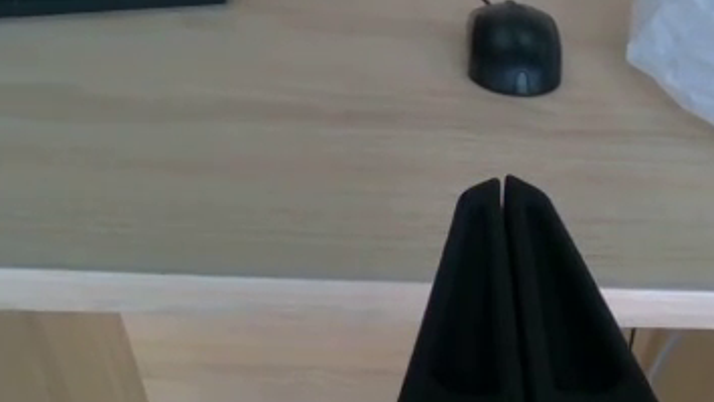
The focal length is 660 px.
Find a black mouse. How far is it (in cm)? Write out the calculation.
Pixel: (517, 51)
Edges: (470, 48), (559, 48)
Span in the image = 559 − 470 = 89 px
Actual span ≈ 4.8 cm
Depth = focal length × actual span ÷ span in the image = 660 × 4.8 ÷ 89 = 35.6 cm
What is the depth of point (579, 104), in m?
0.34
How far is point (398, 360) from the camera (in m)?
0.94
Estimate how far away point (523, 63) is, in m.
0.34
